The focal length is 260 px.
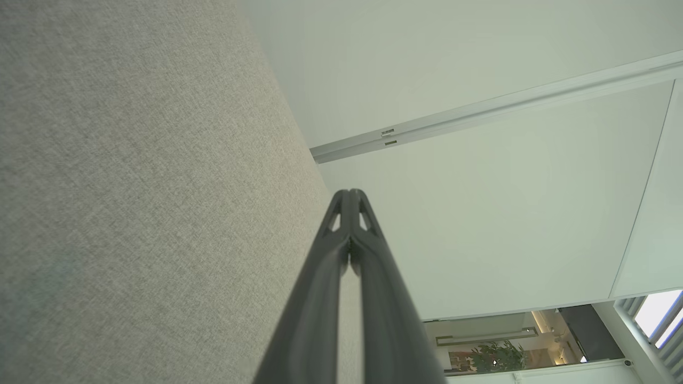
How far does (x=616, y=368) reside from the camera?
8.351ft

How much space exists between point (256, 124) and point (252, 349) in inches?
8.66

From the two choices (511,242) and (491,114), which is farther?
(511,242)

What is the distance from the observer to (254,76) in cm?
31.6

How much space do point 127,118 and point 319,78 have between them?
1.911ft

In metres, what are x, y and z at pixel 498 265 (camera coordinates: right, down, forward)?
(0.617, 0.323, 1.012)

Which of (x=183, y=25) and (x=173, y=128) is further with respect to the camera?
(x=183, y=25)

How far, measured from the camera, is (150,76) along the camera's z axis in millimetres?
177

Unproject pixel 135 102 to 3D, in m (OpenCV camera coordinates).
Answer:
(-0.132, -0.052, 0.163)

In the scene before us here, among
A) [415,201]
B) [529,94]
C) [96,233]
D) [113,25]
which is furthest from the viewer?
[415,201]

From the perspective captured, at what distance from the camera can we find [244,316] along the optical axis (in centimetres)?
21.3

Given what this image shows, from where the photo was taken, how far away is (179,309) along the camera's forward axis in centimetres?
16.5

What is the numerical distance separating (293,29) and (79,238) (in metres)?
0.64

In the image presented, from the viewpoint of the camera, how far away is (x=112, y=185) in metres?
0.14

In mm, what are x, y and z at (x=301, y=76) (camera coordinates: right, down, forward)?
(-104, -282, 685)

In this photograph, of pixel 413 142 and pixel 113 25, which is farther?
pixel 413 142

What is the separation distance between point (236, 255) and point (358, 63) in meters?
0.58

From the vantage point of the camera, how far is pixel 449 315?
1.23 m

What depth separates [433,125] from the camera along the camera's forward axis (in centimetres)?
73.3

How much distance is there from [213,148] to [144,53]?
0.264 feet

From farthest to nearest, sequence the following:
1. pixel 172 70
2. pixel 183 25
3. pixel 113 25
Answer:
pixel 183 25, pixel 172 70, pixel 113 25

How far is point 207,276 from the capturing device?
0.19 metres

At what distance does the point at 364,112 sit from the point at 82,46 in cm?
63.3
